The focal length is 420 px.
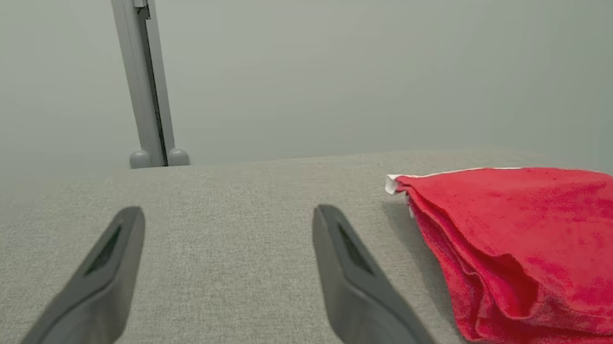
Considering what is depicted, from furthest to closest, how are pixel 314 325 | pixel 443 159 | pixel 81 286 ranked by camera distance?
pixel 443 159 > pixel 314 325 > pixel 81 286

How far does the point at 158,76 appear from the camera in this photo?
2.303 ft

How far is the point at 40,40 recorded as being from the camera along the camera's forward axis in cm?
64.1

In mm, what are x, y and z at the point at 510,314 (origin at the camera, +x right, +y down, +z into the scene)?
(98, 70, 224)

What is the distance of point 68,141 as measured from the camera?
717 mm

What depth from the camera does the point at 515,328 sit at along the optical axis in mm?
233

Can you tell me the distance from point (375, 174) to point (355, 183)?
0.098ft

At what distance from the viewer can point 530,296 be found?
228 millimetres

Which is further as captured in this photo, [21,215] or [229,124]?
[229,124]

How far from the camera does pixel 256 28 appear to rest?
2.289ft

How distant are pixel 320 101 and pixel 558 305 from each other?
0.585m

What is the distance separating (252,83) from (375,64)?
0.212 m

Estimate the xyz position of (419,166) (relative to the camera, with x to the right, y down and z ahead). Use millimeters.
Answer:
(108, -6, 443)

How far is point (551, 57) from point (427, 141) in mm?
242

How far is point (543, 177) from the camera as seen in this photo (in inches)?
13.01

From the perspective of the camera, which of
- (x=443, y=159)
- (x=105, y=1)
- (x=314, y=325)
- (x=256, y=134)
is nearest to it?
(x=314, y=325)

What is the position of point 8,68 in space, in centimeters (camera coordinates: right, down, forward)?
(-51.5, -18.5, 64.7)

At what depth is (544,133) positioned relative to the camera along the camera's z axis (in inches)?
34.46

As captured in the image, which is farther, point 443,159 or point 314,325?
point 443,159

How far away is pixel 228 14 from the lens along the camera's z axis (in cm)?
68.1

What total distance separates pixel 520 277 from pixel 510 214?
0.198 feet

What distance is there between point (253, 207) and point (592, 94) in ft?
2.512

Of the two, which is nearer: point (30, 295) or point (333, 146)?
point (30, 295)
